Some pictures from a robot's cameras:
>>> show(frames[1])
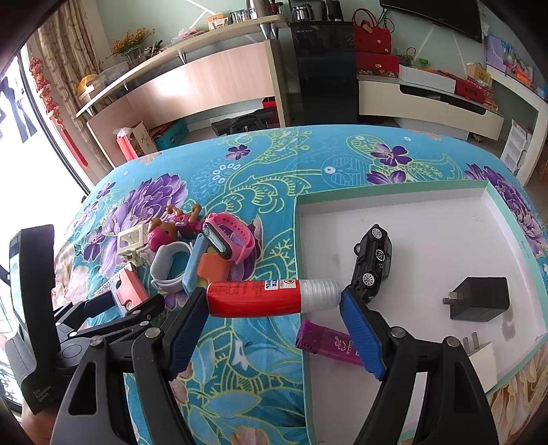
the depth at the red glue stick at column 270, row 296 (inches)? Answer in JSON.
{"value_in": 4.3}
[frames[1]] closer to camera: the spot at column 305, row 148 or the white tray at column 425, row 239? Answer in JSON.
{"value": "white tray at column 425, row 239"}
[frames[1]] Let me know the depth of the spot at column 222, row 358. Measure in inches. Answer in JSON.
{"value_in": 6.1}
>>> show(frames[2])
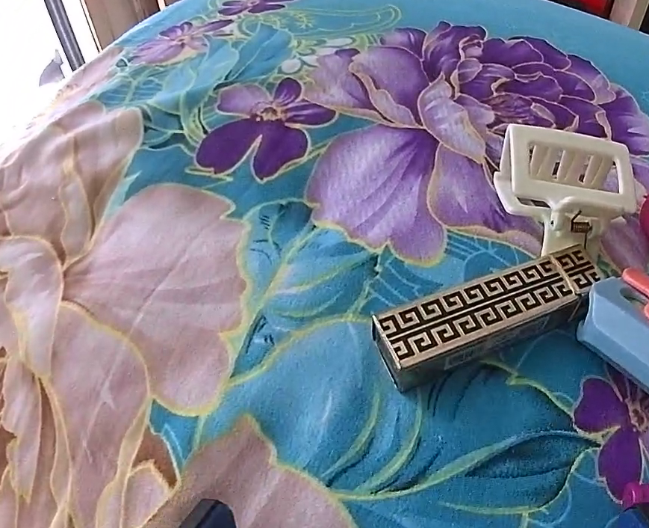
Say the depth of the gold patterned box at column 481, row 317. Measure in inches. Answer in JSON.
{"value_in": 5.1}
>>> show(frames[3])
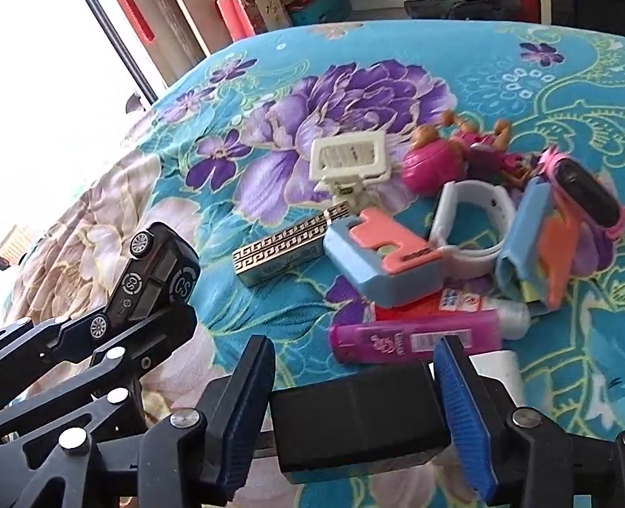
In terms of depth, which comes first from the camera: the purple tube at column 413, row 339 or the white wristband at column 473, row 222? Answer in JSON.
{"value": "purple tube"}
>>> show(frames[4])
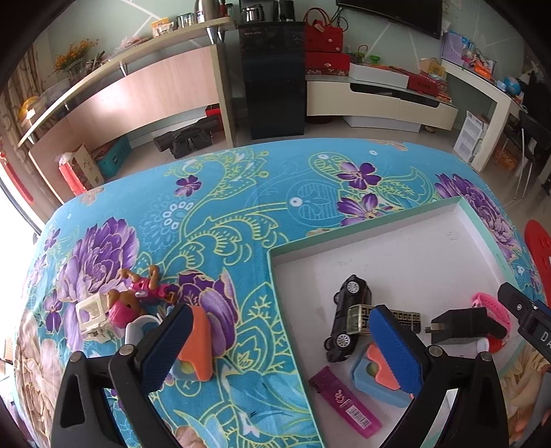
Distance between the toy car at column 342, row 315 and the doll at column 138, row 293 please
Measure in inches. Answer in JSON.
{"value_in": 7.4}
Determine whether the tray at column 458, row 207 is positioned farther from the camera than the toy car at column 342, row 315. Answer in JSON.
{"value": true}
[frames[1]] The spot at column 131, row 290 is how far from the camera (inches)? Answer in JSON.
{"value_in": 6.8}
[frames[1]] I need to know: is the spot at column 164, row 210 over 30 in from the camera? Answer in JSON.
{"value": false}
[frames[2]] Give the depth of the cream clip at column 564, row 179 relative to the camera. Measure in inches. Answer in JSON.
{"value_in": 6.0}
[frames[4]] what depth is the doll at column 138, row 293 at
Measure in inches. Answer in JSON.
{"value_in": 6.7}
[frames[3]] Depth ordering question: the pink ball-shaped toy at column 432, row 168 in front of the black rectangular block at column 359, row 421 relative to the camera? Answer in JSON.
{"value": false}
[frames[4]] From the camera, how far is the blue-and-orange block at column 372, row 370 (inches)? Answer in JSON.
{"value_in": 5.2}
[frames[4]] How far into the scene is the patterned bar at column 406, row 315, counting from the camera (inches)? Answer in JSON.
{"value_in": 5.9}
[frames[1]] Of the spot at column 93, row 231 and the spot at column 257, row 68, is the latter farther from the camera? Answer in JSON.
{"value": true}
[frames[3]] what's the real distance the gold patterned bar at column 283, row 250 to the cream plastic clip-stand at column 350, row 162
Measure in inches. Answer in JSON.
{"value_in": 2.8}
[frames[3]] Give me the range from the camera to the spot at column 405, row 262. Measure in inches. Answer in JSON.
{"value_in": 6.5}
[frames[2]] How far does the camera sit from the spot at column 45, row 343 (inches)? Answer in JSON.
{"value_in": 6.3}
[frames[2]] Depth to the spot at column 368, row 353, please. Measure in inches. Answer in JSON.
{"value_in": 5.6}
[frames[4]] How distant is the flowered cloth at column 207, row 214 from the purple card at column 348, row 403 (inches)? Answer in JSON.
{"value_in": 9.9}
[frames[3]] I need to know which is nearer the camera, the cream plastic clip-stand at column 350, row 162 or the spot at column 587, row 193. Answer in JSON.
{"value": "spot at column 587, row 193"}
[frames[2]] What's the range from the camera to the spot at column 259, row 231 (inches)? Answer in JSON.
{"value_in": 7.0}
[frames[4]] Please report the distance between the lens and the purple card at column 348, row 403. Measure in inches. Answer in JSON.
{"value_in": 5.0}
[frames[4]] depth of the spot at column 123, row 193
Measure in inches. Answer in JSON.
{"value_in": 11.6}
